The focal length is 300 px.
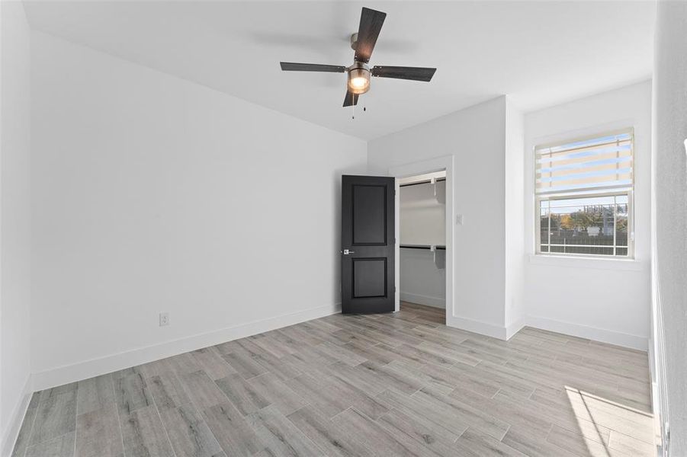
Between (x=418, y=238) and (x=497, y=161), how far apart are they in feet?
7.20

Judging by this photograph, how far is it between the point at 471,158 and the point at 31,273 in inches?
180

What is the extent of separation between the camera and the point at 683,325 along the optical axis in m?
0.44

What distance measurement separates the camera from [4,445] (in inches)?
66.6

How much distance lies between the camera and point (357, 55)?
2316mm

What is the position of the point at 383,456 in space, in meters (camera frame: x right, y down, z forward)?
(0.23, 1.31, 1.70)

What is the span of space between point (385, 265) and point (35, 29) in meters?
4.49

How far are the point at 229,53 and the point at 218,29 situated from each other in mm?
318

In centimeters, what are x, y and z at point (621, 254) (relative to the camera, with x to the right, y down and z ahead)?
(318, 30, 338)

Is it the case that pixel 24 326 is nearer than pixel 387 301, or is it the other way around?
pixel 24 326

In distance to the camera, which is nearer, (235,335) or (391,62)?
(391,62)

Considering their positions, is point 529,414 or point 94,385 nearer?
point 529,414

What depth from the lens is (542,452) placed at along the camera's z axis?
1731mm

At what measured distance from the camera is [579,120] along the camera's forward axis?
11.8ft

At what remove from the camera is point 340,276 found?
185 inches

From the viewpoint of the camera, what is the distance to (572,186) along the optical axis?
371cm

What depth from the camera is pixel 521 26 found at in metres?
2.32

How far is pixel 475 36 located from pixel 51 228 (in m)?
3.86

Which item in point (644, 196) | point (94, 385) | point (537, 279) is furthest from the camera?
point (537, 279)

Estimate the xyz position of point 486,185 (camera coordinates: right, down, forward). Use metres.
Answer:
(1.78, -0.53, 3.66)

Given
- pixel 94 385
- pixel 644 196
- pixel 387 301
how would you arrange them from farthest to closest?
pixel 387 301 > pixel 644 196 > pixel 94 385

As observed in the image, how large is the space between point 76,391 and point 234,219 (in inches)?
79.5

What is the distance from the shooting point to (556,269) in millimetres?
3738
